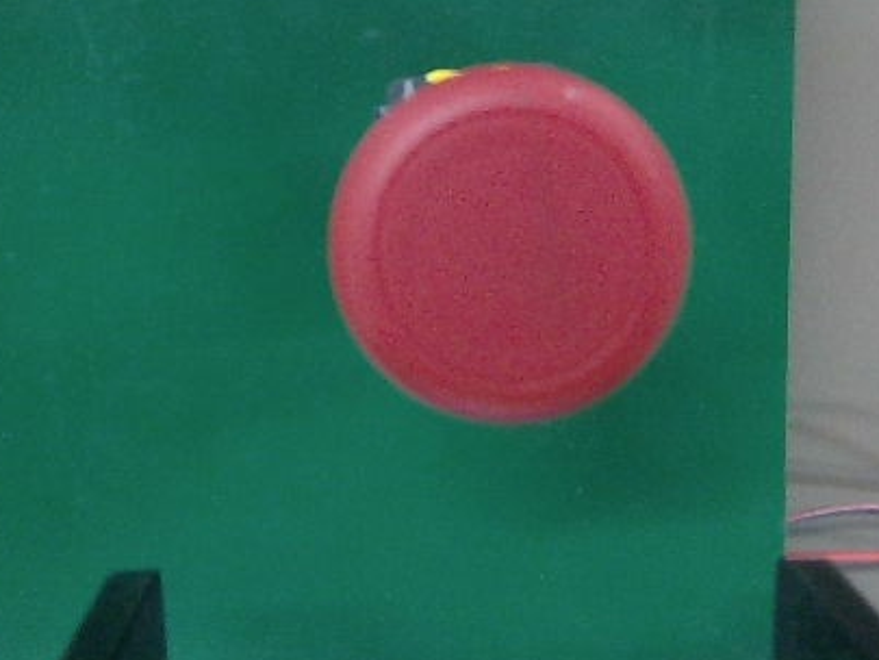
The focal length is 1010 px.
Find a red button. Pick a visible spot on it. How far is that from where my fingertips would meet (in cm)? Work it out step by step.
Where the fingertips would meet: at (462, 587), depth ≈ 16.0 cm
Red button: at (511, 229), depth ≈ 15.2 cm
Ahead = object depth − fingertip depth = 15.2 − 16.0 = -0.8 cm
Right of the fingertips ≈ 0.7 cm
Down from the fingertips ≈ -5.7 cm
Straight-line distance = √(ahead² + right² + down²) = √((-0.8)² + 0.7² + (-5.7)²) = 5.8 cm
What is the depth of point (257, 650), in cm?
18.5
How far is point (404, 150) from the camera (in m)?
0.15
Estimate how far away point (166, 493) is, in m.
0.18
